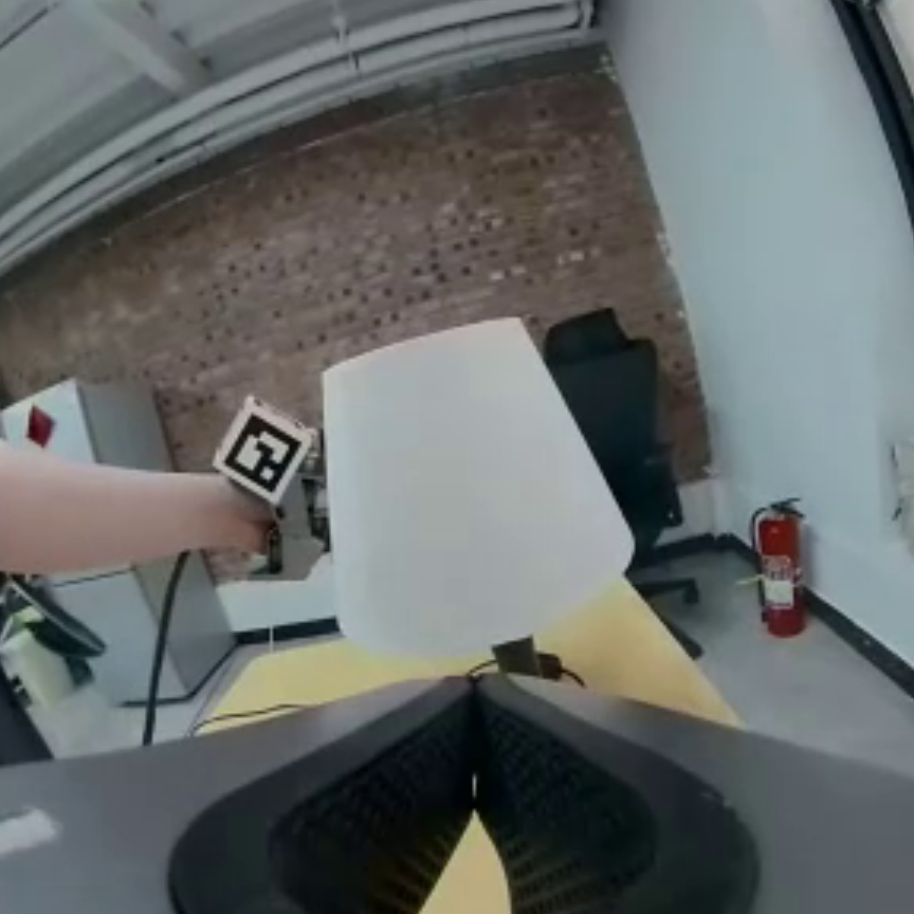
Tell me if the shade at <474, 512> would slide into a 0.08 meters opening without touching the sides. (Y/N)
N
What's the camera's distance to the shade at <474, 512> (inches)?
9.9
